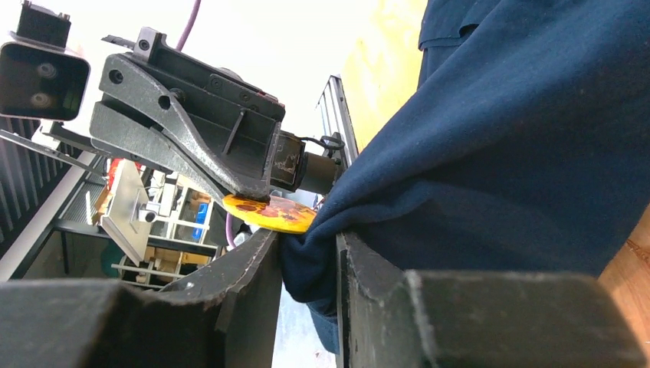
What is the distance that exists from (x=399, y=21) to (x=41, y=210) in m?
4.792

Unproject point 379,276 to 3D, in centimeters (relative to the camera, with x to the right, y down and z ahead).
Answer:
(1.4, 2.3, 7.9)

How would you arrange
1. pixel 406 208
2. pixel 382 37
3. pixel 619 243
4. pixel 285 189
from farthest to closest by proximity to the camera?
pixel 382 37 → pixel 285 189 → pixel 619 243 → pixel 406 208

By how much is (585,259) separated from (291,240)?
5.92 inches

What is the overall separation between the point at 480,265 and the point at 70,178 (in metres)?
5.139

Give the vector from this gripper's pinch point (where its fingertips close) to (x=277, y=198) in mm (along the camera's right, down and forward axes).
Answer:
(-16, -10, 15)

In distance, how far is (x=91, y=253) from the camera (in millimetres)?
4521

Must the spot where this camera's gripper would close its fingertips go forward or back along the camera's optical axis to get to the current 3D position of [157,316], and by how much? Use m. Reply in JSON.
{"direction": "back", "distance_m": 0.105}

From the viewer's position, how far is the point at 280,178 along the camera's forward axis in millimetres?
474

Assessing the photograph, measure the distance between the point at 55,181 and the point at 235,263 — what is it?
510.8cm

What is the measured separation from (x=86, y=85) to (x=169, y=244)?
4.783 metres

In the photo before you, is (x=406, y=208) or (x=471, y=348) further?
(x=406, y=208)

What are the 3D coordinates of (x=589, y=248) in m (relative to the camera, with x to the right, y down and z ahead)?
(0.134, 0.033, 0.163)

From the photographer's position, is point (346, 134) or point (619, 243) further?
point (346, 134)

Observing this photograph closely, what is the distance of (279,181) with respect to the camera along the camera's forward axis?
1.579 ft

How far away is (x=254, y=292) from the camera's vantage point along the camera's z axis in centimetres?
8.9

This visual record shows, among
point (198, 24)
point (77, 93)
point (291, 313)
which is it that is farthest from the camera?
point (198, 24)

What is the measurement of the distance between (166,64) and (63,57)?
54 mm

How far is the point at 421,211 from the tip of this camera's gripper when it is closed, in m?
0.049

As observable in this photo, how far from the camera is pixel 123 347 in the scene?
37 millimetres

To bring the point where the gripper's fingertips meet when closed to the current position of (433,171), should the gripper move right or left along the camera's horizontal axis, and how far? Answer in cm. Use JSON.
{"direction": "right", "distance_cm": 5.4}

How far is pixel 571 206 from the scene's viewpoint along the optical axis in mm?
159

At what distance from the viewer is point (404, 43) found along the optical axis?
455 millimetres

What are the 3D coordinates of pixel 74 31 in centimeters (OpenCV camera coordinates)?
(-14.5, -8.8, 19.1)

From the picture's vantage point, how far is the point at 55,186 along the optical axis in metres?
4.032

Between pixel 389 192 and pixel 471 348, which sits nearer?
pixel 471 348

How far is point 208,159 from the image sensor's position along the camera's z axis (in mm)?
151
